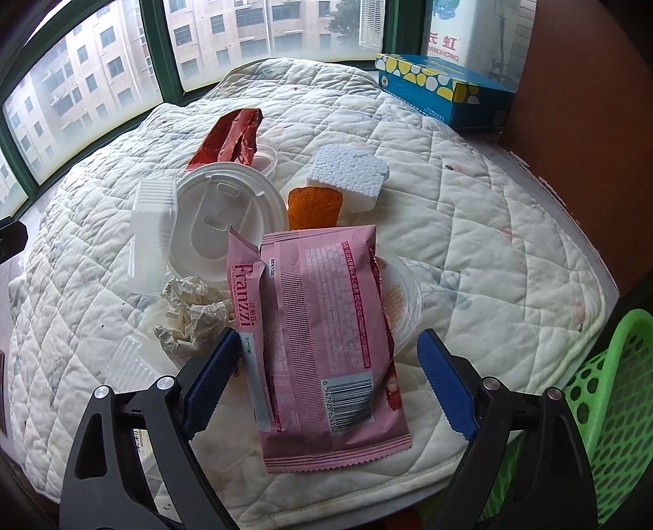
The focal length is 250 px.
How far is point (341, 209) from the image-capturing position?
0.191m

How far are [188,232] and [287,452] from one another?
14.0cm

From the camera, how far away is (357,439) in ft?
0.327

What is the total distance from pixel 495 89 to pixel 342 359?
0.415 m

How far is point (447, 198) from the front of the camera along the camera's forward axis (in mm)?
214

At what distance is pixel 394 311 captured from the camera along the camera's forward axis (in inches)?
4.82

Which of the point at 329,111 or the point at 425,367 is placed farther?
the point at 329,111

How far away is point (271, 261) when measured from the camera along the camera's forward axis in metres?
0.112

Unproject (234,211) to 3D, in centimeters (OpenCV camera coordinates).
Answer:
(-5.8, -3.2, 14.4)

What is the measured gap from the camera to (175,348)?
0.098m

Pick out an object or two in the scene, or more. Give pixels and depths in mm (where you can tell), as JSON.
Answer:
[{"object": "pink Franzzi wrapper", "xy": [322, 326], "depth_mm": 105}, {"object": "green mesh basket", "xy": [603, 407]}, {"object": "red wrapper", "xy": [232, 136], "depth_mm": 221}, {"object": "white cup lid", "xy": [229, 215], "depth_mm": 144}, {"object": "clear plastic box", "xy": [152, 232]}, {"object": "white foam block", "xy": [350, 175], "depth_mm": 191}]

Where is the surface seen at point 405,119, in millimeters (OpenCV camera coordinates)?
(111, -207, 308)

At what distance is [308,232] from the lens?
0.126 meters

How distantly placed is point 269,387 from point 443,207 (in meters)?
0.199

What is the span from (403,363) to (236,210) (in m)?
0.136

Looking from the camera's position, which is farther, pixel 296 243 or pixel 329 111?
pixel 329 111

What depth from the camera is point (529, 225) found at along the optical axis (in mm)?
194

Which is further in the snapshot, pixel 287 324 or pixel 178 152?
pixel 178 152
